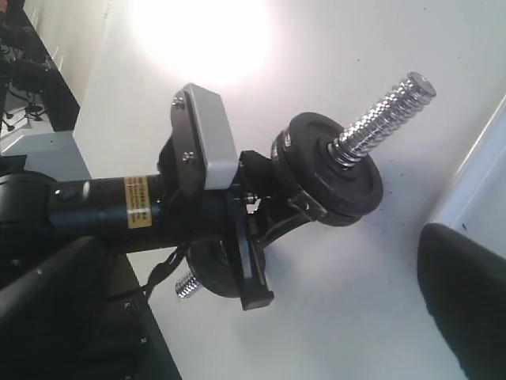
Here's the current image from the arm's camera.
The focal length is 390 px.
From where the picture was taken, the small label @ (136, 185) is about 27.2 cm away.
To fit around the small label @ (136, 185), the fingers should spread 1.5 cm.
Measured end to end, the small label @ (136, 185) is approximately 3.7 cm.
